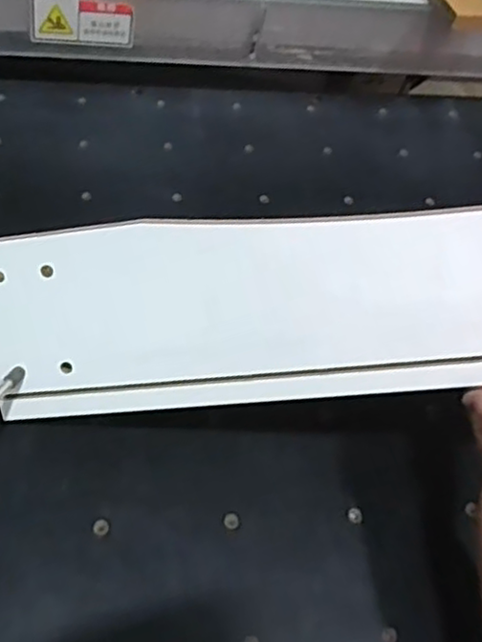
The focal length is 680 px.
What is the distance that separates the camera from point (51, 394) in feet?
1.422

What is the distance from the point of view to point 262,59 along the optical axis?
70.7 centimetres

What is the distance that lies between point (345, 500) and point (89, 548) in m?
0.172

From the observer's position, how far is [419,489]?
1.623 feet

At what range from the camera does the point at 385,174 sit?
2.263 feet

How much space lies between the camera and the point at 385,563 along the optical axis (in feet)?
1.478

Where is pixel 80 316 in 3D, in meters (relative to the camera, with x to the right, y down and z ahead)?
(-0.102, -0.003, 0.417)

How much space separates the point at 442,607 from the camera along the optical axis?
1.469 ft

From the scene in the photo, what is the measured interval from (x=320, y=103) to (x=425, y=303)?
419 mm

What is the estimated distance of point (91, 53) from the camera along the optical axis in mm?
667

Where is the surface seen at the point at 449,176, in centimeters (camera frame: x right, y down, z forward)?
(20.2, -14.4, 70.4)

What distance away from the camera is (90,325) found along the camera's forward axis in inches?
16.49

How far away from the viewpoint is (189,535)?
1.414 feet

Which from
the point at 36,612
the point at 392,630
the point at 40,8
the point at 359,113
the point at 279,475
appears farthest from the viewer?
the point at 359,113

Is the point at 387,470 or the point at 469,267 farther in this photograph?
the point at 387,470

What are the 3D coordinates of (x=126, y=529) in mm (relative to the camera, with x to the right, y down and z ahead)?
(-73, 130, 422)

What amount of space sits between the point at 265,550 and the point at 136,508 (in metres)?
0.085

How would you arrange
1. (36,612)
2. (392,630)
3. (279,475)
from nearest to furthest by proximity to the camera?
(36,612)
(392,630)
(279,475)

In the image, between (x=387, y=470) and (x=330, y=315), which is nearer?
(x=330, y=315)

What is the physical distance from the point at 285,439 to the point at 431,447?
0.359 feet

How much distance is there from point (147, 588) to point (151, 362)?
13.5 centimetres

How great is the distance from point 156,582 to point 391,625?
142 mm

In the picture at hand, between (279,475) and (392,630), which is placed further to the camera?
(279,475)
